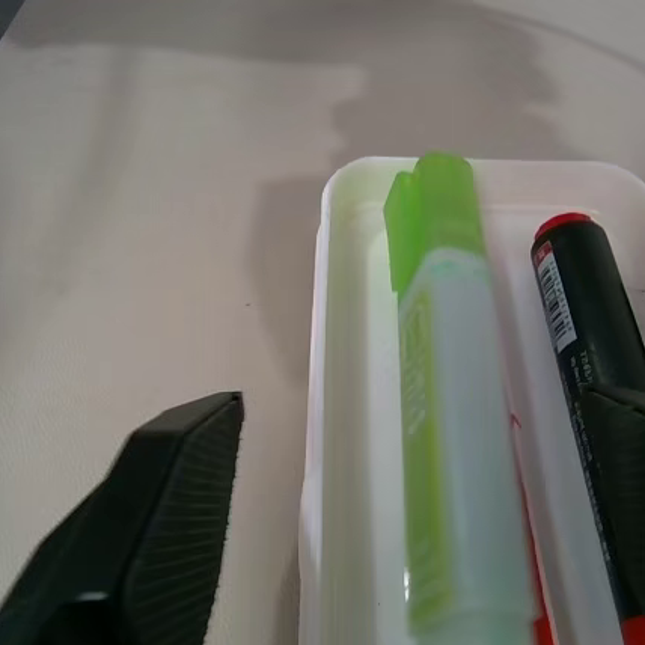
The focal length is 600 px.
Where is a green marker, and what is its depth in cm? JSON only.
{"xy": [451, 439], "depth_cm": 12.3}
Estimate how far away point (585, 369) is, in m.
0.14
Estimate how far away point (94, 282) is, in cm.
16.6
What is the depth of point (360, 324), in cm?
15.3
